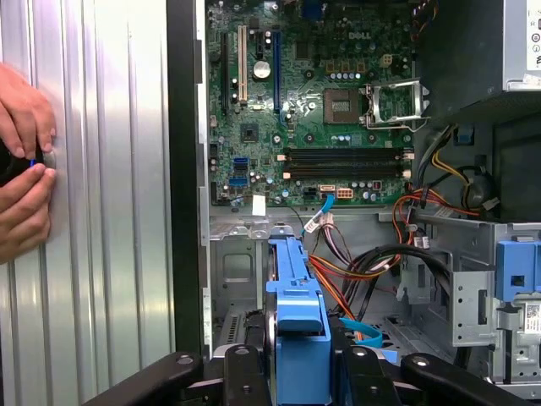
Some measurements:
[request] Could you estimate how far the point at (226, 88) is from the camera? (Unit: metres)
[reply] 0.389 m.
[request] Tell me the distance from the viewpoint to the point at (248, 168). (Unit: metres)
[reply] 0.397 m.
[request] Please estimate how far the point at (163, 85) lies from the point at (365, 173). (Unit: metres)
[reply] 0.268 m.
